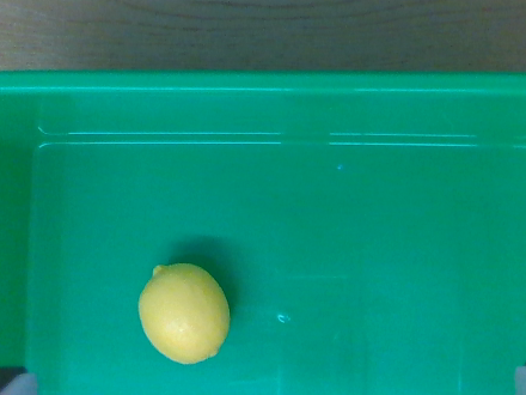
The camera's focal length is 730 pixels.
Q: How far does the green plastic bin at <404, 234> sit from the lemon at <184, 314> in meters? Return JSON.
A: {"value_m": 0.154}
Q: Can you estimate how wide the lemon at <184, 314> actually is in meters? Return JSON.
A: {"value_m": 0.055}
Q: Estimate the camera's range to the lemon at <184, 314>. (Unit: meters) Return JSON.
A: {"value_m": 0.437}
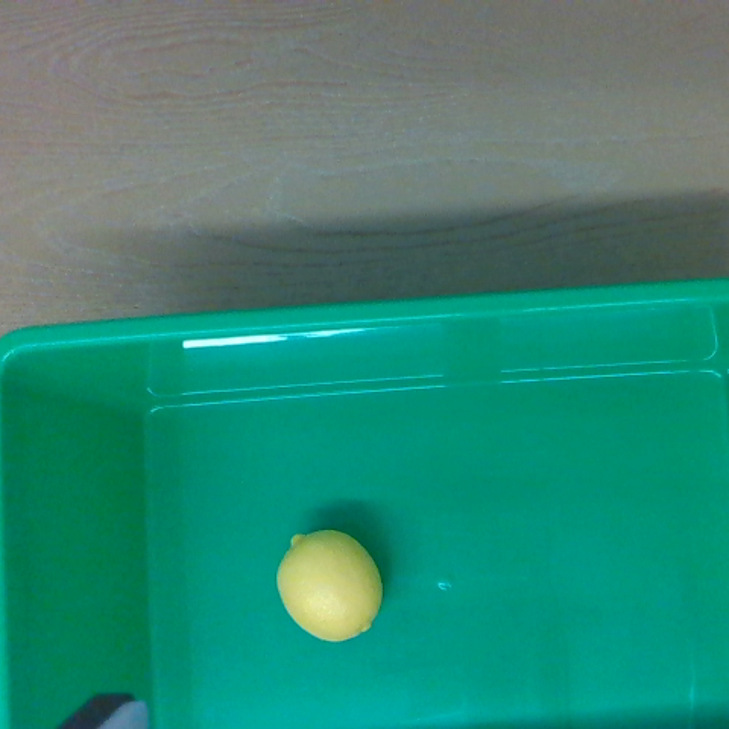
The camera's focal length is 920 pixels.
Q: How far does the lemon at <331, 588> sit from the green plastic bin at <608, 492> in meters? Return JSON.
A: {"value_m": 0.168}
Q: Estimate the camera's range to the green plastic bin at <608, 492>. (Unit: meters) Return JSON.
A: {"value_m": 0.539}
